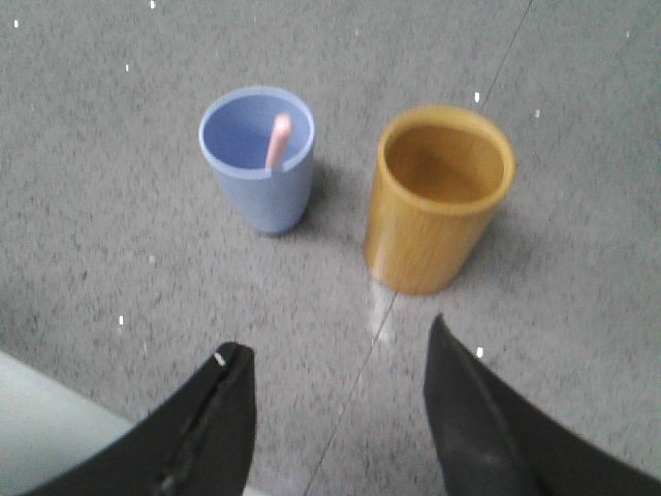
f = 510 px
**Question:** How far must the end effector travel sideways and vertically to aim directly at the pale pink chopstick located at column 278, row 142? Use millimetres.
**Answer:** The in-plane displacement between the gripper axis and the pale pink chopstick located at column 278, row 142 amounts to 28 millimeters to the left and 26 millimeters up.

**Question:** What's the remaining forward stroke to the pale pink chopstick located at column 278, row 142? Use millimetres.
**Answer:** In the pointing direction, the distance still to close between the jaws and the pale pink chopstick located at column 278, row 142 is 153 millimeters.

